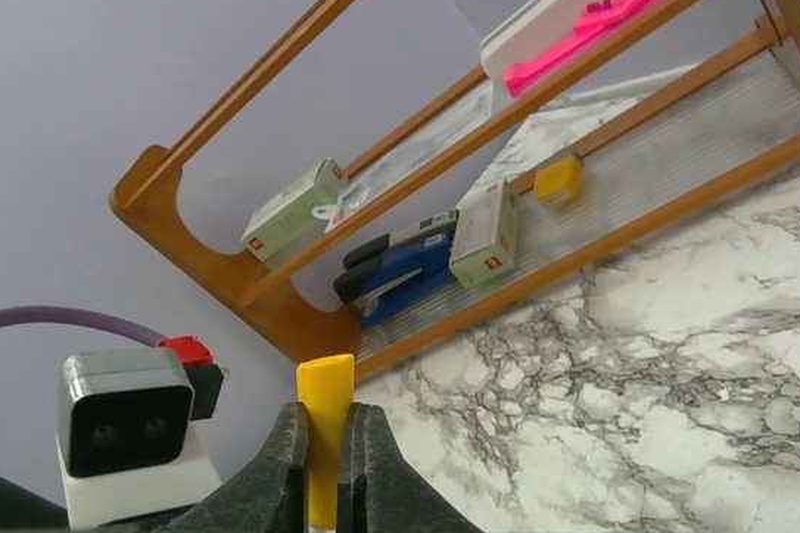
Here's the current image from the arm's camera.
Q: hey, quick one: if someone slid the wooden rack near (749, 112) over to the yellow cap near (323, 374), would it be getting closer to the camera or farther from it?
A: closer
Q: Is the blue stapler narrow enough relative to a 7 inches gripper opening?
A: Yes
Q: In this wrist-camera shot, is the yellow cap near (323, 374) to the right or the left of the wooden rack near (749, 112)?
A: left
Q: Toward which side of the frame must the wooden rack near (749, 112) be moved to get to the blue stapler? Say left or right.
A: left
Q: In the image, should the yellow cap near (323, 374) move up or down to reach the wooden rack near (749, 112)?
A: up
